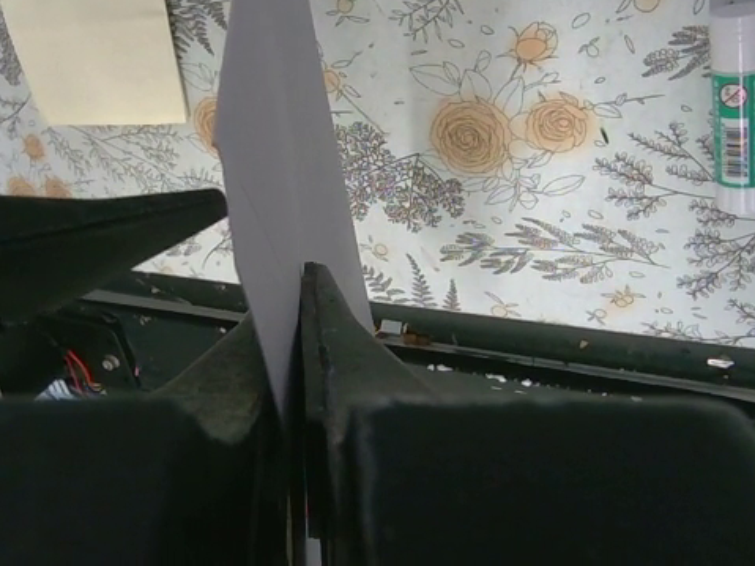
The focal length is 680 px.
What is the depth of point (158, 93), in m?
0.401
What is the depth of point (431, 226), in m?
0.369
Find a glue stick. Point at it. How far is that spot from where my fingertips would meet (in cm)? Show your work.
Where the fingertips would meet: at (302, 279), depth ~ 14.9 cm
Glue stick: at (743, 21), depth ~ 24.3 cm
Ahead = object depth - fingertip depth = 24.3 - 14.9 = 9.4 cm
Right of the fingertips ~ 15.8 cm
Down from the fingertips ~ -8.1 cm
Distance = sqrt(ahead**2 + right**2 + down**2) = sqrt(9.4**2 + 15.8**2 + (-8.1)**2) = 20.1 cm
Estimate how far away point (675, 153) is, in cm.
29.3
